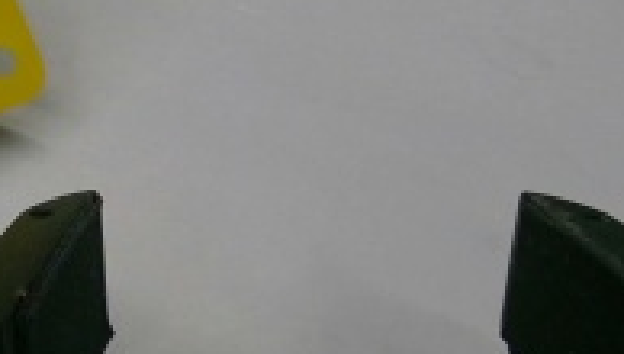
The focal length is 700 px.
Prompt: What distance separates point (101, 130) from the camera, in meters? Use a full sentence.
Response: Seen from the camera, point (101, 130) lies at a depth of 0.169 m.

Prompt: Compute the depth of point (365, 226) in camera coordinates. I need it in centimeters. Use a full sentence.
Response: Seen from the camera, point (365, 226) lies at a depth of 16.2 cm.

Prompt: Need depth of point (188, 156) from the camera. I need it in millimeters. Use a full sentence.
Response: Measured from the camera, point (188, 156) is 168 mm away.

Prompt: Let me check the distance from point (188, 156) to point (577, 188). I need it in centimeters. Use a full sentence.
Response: The distance from point (188, 156) to point (577, 188) is 10.0 cm.

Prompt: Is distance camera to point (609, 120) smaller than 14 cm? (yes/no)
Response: No

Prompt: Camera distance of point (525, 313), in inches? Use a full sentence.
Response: From where the picture was taken, point (525, 313) is about 3.9 in away.

